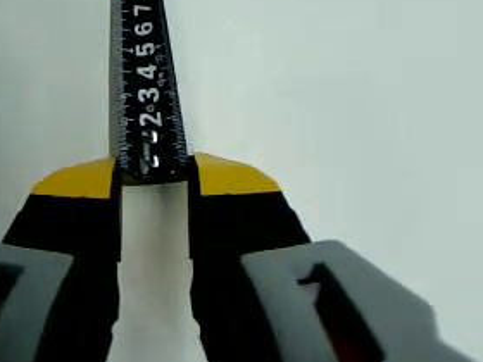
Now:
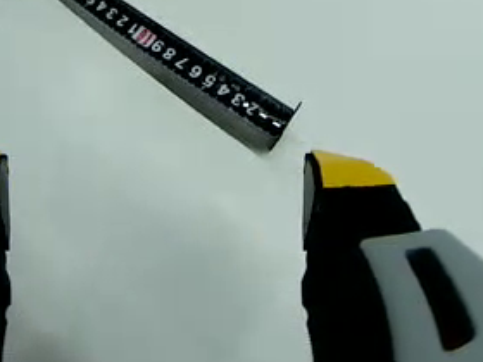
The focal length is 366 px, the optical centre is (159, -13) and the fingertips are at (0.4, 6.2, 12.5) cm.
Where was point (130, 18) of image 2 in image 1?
out of view
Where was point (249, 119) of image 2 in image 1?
[135, 125]
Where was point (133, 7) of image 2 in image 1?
out of view
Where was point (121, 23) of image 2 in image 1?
out of view
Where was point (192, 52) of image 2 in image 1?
[157, 7]
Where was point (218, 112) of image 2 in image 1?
[117, 85]
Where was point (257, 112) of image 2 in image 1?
[150, 126]
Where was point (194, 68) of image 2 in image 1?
[146, 23]
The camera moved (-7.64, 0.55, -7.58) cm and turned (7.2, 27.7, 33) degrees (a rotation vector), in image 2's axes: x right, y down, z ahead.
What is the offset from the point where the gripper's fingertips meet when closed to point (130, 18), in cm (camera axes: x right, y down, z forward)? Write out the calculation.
Match in image 1: out of view, so can't triangulate
Estimated depth ≈ 23.4 cm
Right of the camera = (x - centre x) * depth / focal length = (130 - 159) * 23.4 / 366 = -1.9 cm
Down from the camera = (y - centre y) * depth / focal length = (18 - (-13)) * 23.4 / 366 = 2.0 cm
From the fingertips = (right, down, depth) - fingertips = (-1.9, 2.0, 23.4) - (0.4, 6.2, 12.5) = (-2.3, -4.2, 10.9) cm
Between the fingers? no
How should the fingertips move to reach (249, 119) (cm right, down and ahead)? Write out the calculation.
Match in image 1: (135, 125)
Lens distortion: noticeable, but triangulation still works here
Without the rotation = (135, 125) rotated by (-7.2, -27.7, -33) degrees = (55, 240)
Shift in x = 55 - 249 = -194 px
Pixels from centre = 55 - 159 = -104 px
Depth = (focal length * move right - pixels from centre * move ahead) / shift = (366 * (-7.64) - (-104) * (-7.58)) / (-194) = (-2796.24 - 788.32) / (-194) = -3584.56 / (-194) = 18.5 cm
Right of the camera ≈ 4.9 cm
Down from the camera ≈ 7.2 cm
From the fingertips = (right, down, depth) - fingertips = (4.9, 7.2, 18.5) - (0.4, 6.2, 12.5) = (4.5, 1.0, 6.0) cm
Between the fingers? no
